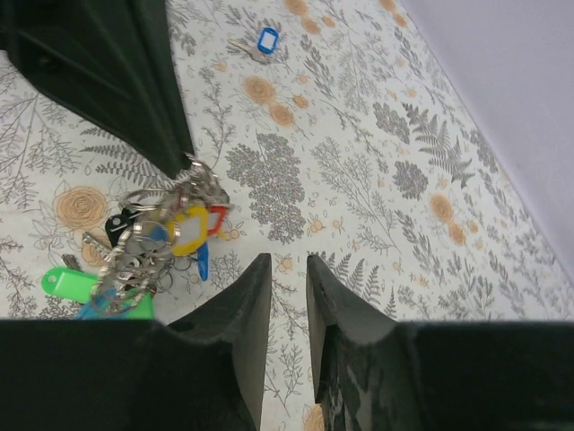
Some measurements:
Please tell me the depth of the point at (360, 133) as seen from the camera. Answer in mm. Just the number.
466

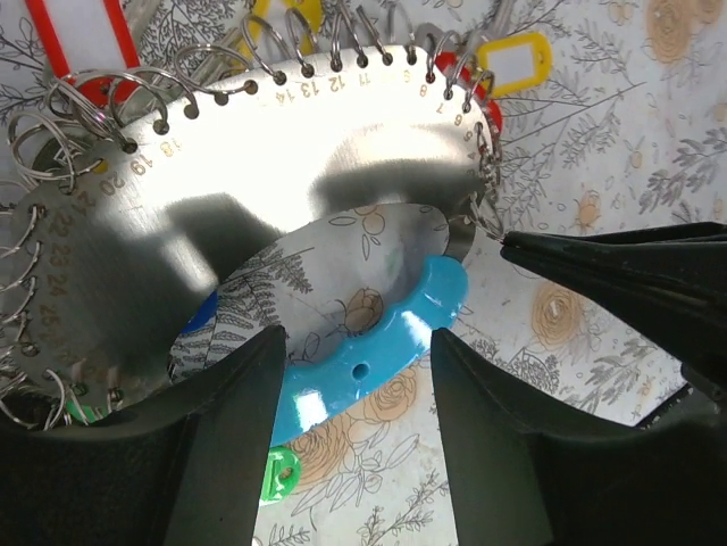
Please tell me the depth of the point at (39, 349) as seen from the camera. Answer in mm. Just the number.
118

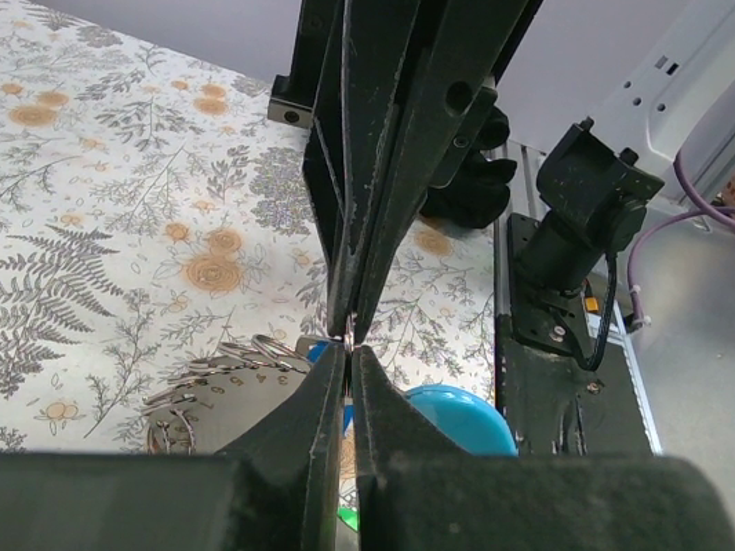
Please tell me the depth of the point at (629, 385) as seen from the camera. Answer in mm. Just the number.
447

